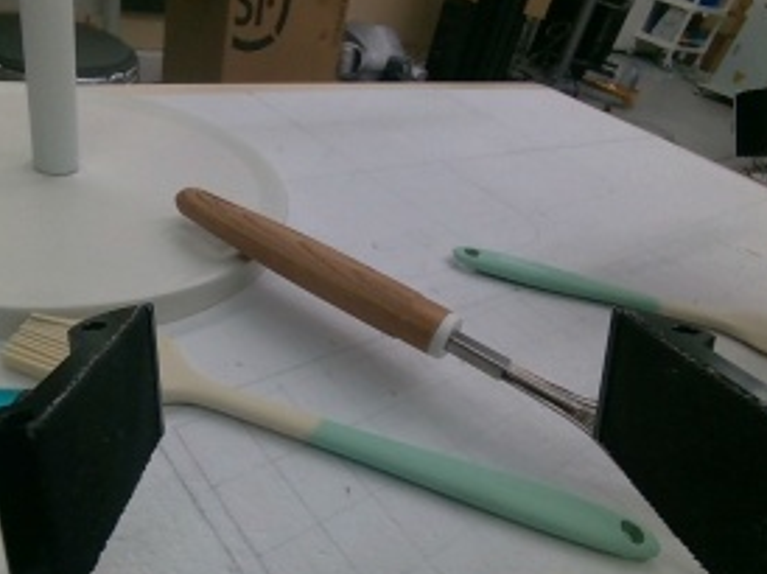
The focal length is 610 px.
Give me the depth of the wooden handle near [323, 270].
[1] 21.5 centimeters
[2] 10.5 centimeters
[1]
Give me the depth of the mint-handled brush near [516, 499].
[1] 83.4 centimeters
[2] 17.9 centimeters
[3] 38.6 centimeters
[2]
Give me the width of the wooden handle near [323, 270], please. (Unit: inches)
0.7 inches
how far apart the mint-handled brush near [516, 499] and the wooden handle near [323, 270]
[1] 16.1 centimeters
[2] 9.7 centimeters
[2]
